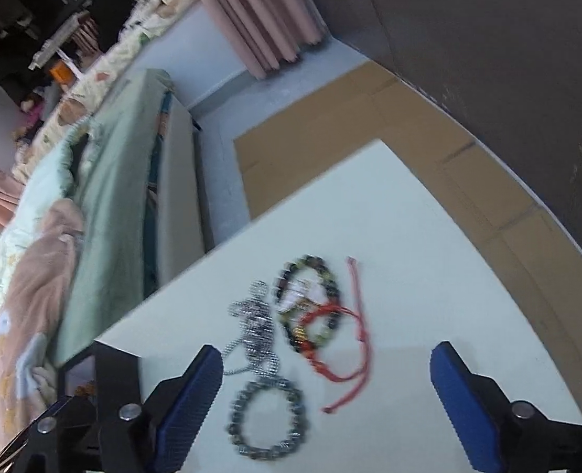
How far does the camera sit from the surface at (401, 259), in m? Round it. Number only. 0.22
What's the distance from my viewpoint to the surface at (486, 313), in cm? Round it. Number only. 17
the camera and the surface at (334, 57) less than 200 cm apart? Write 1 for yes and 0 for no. 1
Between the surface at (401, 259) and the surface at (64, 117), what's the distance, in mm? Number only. 1920
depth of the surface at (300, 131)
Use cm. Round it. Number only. 115
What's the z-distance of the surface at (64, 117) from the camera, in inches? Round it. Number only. 55
